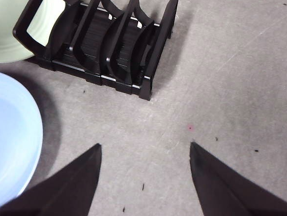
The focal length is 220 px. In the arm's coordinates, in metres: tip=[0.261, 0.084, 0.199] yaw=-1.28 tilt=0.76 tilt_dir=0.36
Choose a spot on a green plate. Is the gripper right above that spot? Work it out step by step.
Green plate: at (2, 14)
Going straight down, the gripper lands at: (152, 171)
Error right in the image ≈ -0.214 m
Error up in the image ≈ 0.212 m
Image right, in the arm's axes = (cos(yaw), sin(yaw)) = (cos(-1.28), sin(-1.28)) = (0.287, -0.958)
Image up, in the arm's axes = (-sin(yaw), cos(yaw)) = (0.958, 0.287)
Move = error right × image right + error up × image up = -0.214 × (0.287, -0.958) + 0.212 × (0.958, 0.287) = (0.142, 0.266) m
New position = tip + move = (0.261, 0.084) + (0.142, 0.266) = (0.403, 0.350) m
Distance to move = √(0.142² + 0.266²) = 0.302 m
Lined up (within 0.02 m)? 0.302 ≥ 0.02, so no
